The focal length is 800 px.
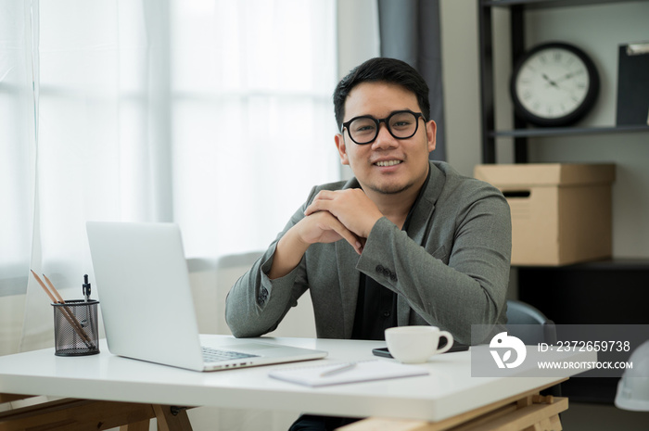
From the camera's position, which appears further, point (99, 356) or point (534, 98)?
point (534, 98)

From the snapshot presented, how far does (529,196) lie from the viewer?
300 cm

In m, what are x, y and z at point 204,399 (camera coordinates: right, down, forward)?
(-0.18, 0.27, 1.19)

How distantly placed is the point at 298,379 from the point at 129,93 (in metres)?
1.29

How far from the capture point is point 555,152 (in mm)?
3418

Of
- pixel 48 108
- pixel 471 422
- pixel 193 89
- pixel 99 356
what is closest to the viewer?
pixel 471 422

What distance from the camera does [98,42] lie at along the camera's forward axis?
2111 millimetres

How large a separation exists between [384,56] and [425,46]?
176 mm

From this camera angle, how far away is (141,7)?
222 cm

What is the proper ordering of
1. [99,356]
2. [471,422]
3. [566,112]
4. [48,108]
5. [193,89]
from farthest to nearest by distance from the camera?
[566,112]
[193,89]
[48,108]
[99,356]
[471,422]

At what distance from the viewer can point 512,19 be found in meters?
3.44

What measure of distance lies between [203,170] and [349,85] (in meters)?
0.68

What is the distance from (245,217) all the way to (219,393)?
1.41 meters

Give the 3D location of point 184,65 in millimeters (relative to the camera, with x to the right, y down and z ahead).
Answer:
(-413, -441, 2359)

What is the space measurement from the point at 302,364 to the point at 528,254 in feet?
5.91

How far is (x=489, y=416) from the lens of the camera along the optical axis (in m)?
1.26

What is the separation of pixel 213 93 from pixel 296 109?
1.29 ft

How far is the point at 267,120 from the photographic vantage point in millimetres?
2643

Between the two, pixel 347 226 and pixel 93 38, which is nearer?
pixel 347 226

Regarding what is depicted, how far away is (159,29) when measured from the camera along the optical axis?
89.5 inches

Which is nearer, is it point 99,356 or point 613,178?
point 99,356

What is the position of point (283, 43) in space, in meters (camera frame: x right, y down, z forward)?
(-0.14, -0.58, 2.71)

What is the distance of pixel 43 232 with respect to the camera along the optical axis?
197 centimetres
